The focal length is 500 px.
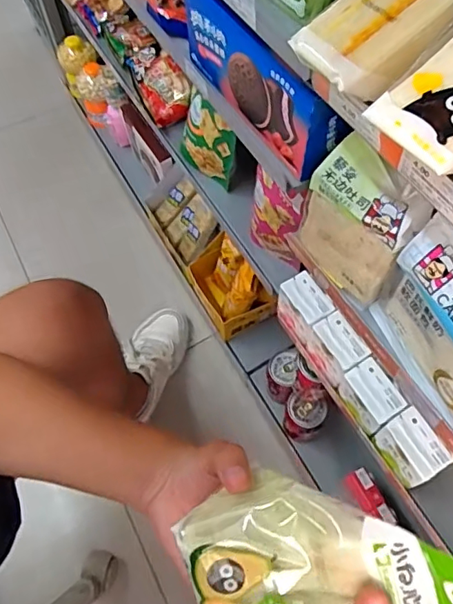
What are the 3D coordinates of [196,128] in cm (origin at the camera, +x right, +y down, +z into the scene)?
(-4.4, -25.3, 70.2)

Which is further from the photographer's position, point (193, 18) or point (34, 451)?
point (193, 18)

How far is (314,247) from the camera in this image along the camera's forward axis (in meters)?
0.51

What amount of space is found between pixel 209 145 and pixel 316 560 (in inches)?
21.33

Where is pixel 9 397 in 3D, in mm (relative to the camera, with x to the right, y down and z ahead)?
(-161, 68, 402)

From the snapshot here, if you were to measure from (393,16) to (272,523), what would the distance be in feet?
0.99

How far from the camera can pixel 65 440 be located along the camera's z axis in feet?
1.32

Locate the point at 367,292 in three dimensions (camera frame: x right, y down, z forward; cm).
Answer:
(13.5, -1.1, 47.9)

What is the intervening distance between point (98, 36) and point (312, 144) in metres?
0.67

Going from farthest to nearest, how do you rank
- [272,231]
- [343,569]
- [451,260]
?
[272,231] → [451,260] → [343,569]

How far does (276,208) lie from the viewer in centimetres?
57.4

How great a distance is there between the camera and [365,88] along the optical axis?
27.6 centimetres

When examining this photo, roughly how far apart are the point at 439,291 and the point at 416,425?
8.83 inches

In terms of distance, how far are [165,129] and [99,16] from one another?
342mm

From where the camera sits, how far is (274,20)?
0.35 meters

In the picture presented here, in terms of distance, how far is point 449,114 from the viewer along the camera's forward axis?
25.3 cm

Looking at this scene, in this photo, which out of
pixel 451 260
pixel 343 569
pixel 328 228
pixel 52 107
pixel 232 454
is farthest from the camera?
pixel 52 107

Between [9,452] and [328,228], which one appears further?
[328,228]

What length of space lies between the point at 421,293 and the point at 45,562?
0.79m

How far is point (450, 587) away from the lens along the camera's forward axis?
25.8cm

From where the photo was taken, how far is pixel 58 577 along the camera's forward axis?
892 millimetres

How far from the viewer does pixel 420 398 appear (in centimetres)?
46.0

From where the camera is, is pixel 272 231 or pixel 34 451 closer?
pixel 34 451
